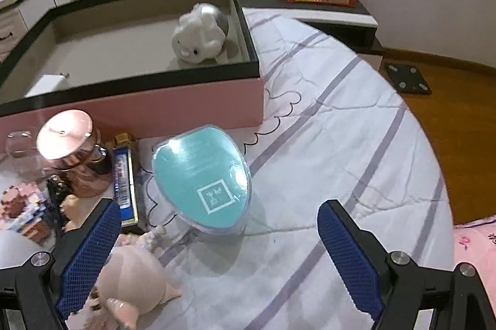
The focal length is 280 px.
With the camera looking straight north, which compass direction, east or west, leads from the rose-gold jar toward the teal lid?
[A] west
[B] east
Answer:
B
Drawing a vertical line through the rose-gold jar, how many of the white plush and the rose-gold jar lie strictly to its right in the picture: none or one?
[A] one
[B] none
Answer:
A
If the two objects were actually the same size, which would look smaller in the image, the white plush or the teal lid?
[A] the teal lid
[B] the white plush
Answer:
B
